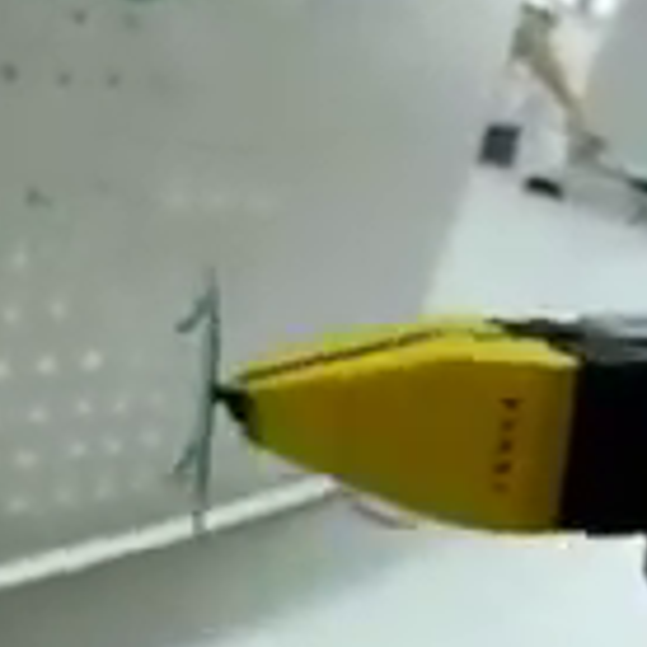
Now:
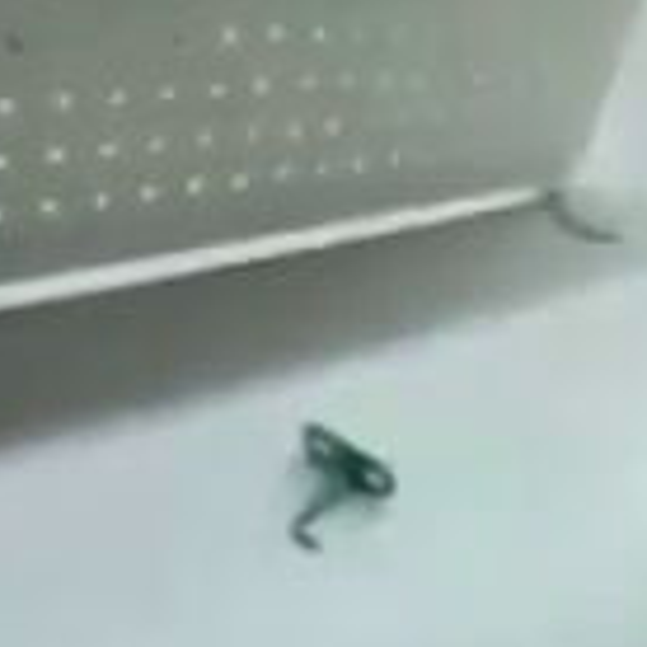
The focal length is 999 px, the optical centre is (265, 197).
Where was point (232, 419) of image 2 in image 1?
out of view
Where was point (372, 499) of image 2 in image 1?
out of view
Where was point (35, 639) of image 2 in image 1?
out of view
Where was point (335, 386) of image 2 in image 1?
out of view
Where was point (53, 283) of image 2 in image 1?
out of view
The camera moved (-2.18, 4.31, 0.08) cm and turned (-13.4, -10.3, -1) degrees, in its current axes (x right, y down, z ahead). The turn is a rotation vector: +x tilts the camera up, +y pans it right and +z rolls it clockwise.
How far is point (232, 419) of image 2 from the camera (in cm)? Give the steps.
Same point in image 1: out of view, so can't triangulate
Depth ≈ 41.1 cm
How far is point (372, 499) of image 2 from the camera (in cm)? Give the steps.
Same point in image 1: out of view, so can't triangulate
Depth ≈ 38.8 cm
